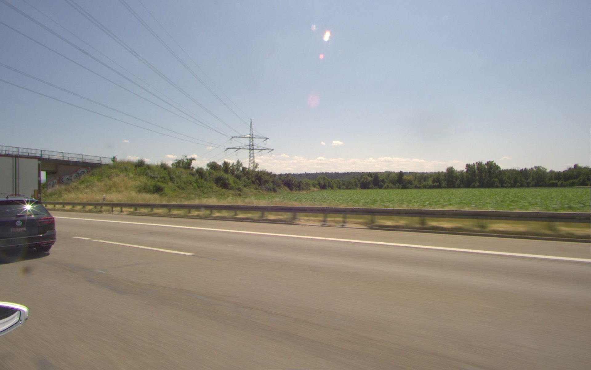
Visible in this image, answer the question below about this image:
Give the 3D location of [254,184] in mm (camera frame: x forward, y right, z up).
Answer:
(77298, -10519, 1415)

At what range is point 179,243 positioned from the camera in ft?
30.8

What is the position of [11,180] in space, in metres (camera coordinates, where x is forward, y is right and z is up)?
(18.41, -17.30, 0.62)

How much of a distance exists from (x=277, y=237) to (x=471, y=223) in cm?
721

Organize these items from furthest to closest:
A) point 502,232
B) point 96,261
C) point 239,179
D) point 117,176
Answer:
point 239,179, point 117,176, point 502,232, point 96,261

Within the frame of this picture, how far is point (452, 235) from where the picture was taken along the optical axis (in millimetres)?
10738

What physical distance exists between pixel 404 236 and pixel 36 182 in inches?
885

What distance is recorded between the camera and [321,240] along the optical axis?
30.9 ft

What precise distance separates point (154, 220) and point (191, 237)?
8293 mm

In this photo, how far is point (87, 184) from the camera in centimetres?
3996

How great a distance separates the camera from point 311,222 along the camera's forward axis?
580 inches

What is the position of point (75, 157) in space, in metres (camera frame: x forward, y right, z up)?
(47.62, -34.70, 5.00)

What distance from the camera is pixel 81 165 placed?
4419 centimetres

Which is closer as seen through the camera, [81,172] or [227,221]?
[227,221]

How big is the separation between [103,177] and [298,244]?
42763mm

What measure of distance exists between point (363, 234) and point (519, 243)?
464 centimetres

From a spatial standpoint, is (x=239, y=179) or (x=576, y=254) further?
(x=239, y=179)

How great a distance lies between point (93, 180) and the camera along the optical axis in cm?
4120

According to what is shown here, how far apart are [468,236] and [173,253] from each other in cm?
953

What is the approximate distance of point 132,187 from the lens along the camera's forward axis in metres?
38.8

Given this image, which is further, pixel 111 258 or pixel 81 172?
pixel 81 172

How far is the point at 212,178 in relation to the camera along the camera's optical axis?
61486mm

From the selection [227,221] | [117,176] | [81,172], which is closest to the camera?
[227,221]
